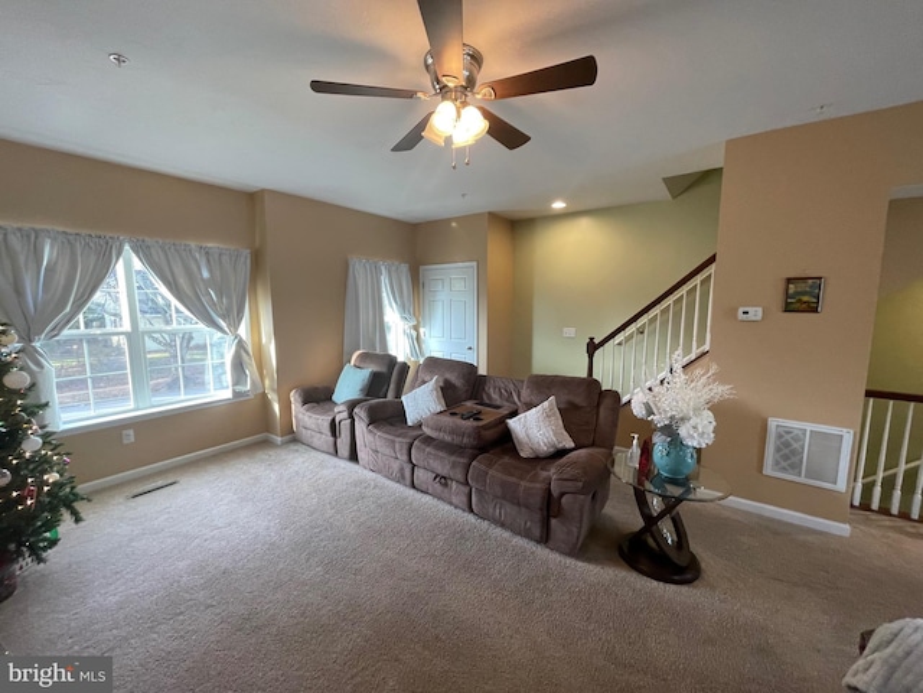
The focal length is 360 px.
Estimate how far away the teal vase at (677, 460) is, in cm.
206.2
